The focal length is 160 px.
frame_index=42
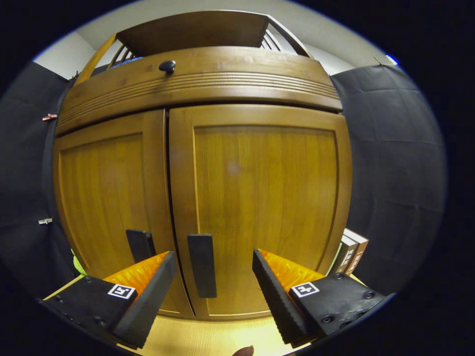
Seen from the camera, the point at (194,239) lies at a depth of 17.0 cm.
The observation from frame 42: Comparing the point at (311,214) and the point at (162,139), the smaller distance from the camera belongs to the point at (162,139).
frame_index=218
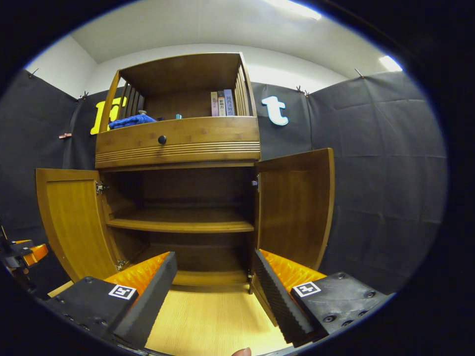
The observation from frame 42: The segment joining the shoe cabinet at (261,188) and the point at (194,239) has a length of 11.0 cm.
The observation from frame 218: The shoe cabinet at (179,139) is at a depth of 41.8 cm.
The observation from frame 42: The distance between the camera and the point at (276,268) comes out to 10.3 cm.
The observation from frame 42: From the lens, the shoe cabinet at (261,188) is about 20.5 cm away.
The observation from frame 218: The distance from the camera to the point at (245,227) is 48.1 cm.
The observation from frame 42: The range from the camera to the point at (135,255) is 15.1 cm.
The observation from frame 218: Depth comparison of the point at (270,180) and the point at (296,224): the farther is the point at (270,180).
